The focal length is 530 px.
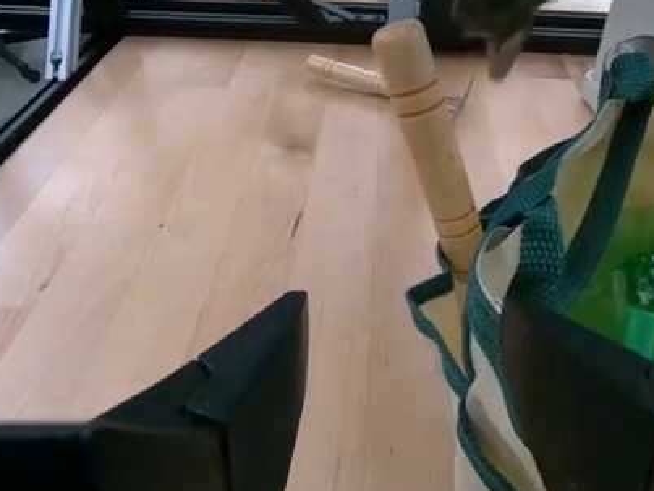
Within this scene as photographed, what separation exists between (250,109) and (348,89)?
0.093m

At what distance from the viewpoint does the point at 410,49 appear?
0.159 meters

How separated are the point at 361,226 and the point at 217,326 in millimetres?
114

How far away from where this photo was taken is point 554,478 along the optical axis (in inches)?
3.26

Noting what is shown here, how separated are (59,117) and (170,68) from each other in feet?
0.374

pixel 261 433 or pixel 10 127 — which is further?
pixel 10 127

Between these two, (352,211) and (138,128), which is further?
(138,128)

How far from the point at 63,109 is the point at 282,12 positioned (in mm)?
245

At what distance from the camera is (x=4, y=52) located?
2.321 metres

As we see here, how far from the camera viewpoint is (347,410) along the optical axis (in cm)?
25.3

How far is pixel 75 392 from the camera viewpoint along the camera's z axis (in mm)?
265

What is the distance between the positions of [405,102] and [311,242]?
0.586 ft

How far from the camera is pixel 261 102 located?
46.3 centimetres

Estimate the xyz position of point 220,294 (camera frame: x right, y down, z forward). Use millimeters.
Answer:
(-60, 28, 308)

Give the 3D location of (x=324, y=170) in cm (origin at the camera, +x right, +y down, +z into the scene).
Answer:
(-0.1, -5.6, 39.0)

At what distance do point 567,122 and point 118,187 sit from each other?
0.363 meters

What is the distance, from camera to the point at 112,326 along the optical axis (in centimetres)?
29.3

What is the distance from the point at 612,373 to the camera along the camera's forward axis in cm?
6.9

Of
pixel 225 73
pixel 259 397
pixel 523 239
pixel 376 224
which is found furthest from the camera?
pixel 225 73

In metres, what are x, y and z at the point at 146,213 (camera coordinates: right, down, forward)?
(-0.120, -0.022, 0.360)

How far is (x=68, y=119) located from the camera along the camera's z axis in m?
0.450

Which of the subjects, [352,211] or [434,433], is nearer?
[434,433]

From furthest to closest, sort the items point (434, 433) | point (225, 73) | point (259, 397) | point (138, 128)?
point (225, 73) > point (138, 128) > point (434, 433) > point (259, 397)
